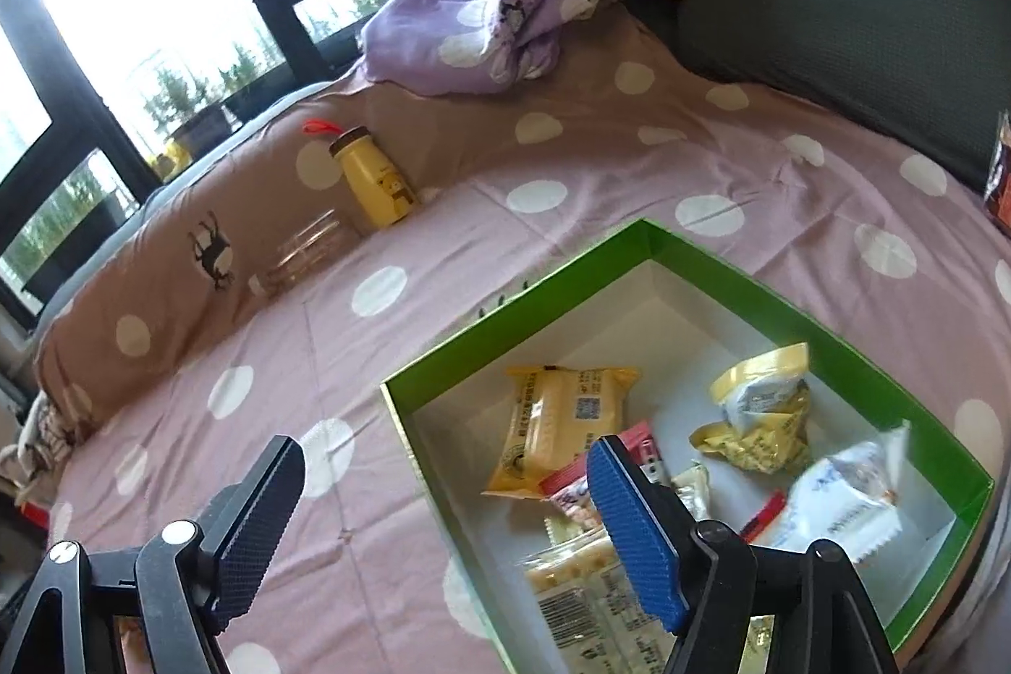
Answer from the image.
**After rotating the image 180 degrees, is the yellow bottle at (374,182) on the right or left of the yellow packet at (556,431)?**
Right

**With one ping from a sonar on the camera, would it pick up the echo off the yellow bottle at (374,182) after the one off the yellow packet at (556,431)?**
Yes

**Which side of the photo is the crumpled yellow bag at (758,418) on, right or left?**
Right

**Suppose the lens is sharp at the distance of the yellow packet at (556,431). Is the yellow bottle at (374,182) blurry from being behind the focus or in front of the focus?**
Behind the focus

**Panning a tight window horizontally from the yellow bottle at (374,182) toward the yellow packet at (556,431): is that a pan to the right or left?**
Right

